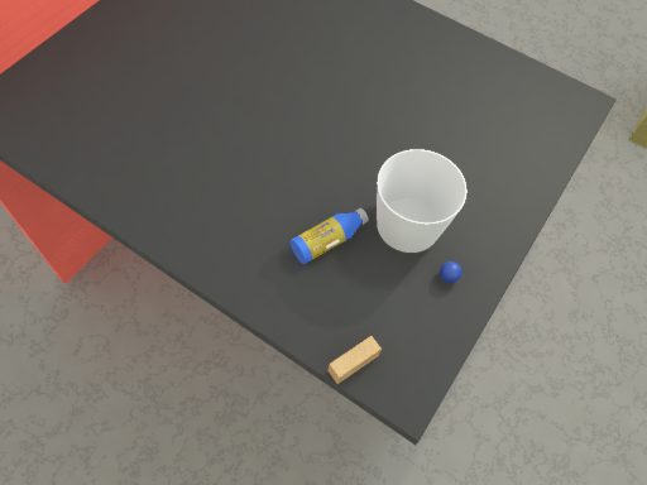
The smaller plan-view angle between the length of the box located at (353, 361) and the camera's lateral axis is 35 deg.
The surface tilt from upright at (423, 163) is 6 deg.
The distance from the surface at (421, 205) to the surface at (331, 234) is 21.3 cm.
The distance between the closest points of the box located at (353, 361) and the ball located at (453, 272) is 18.5 cm.
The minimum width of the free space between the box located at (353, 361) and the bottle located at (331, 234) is 18.3 cm.
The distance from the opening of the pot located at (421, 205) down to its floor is 13.4 cm.
